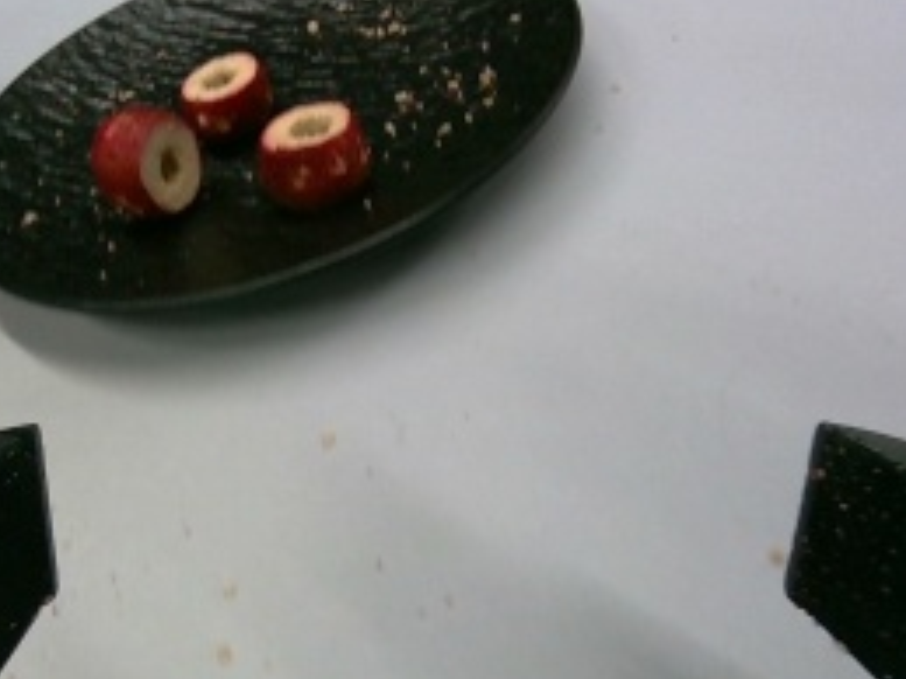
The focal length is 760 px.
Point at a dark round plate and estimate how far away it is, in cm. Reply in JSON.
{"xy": [439, 40], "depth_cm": 25.1}
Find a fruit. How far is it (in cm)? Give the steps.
Pixel: (145, 148)
Edge pixels: (92, 161), (201, 161)
Size in pixels = 201 − 92 = 109 px
Physical size ≈ 3.2 cm
Distance = focal length × physical size / size in pixels = 760 × 3.2 / 109 = 22.3 cm
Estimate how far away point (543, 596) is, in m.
0.139
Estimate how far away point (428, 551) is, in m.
0.151
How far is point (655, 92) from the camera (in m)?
0.225
